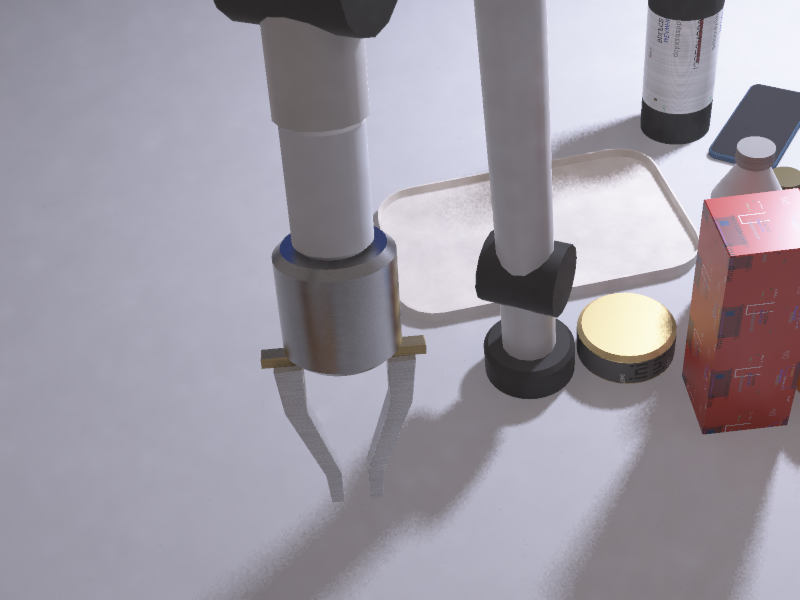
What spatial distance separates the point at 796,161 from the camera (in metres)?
1.045

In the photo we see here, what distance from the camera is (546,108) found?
670mm

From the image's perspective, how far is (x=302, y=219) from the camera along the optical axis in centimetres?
46.8

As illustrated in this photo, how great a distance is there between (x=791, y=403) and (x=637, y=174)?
0.353 metres

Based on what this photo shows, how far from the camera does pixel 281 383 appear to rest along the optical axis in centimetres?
52.2

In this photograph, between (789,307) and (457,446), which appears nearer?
(789,307)

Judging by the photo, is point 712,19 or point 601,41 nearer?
point 712,19

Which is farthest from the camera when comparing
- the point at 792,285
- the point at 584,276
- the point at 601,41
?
the point at 601,41

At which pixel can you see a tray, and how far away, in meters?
(589,214), 1.017 meters

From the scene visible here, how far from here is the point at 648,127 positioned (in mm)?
1098

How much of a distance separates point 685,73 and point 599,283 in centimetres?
26.5

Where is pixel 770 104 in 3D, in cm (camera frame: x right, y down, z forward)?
(41.7, -22.0, 111.1)

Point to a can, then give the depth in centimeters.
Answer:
(626,338), 84.4 centimeters

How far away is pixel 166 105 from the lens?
127.4 cm

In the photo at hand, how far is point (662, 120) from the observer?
3.530 feet

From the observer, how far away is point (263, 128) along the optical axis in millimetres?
1209

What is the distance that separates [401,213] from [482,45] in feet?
1.400

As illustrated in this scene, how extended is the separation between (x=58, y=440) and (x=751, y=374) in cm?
59.2

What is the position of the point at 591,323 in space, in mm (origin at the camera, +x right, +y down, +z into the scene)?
(167, 21, 861)
